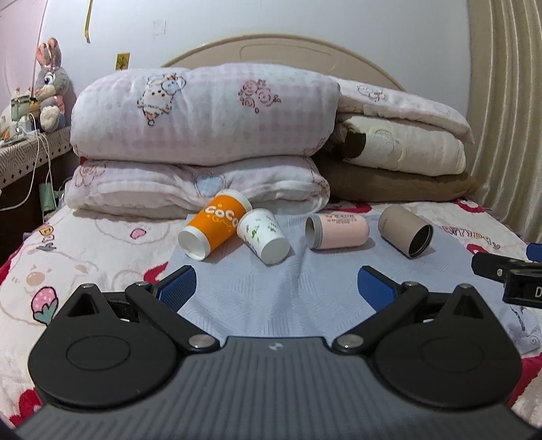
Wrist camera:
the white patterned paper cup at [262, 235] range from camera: 391 mm
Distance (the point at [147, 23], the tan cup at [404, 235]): 1284 mm
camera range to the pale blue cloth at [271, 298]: 326 mm
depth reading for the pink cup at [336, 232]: 425 mm
